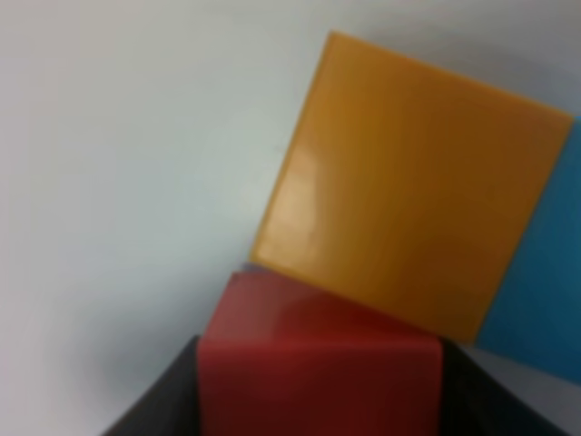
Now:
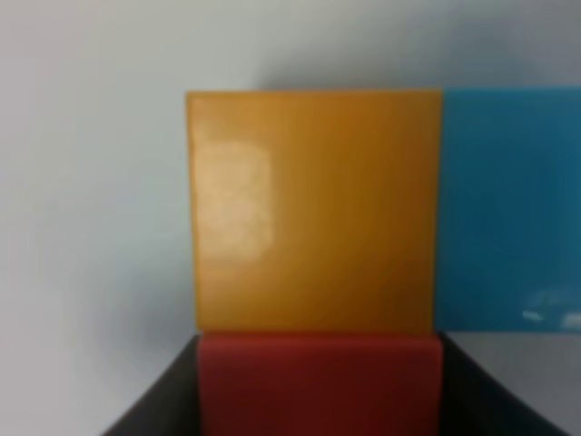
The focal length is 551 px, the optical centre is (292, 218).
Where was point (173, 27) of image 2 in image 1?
out of view
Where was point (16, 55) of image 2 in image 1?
out of view
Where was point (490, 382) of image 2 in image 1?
on the gripper
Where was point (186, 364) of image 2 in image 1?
on the gripper
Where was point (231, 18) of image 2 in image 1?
out of view
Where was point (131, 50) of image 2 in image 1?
out of view
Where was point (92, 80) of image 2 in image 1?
out of view
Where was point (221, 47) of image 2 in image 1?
out of view
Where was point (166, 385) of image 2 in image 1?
on the gripper
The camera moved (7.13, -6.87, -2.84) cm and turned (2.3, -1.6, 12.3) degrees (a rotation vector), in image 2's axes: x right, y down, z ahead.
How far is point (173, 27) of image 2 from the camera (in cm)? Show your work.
Match in image 1: out of view, so can't triangulate
Depth ≈ 15.5 cm
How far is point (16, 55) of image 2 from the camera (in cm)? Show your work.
Match in image 1: out of view, so can't triangulate
Depth ≈ 16.1 cm
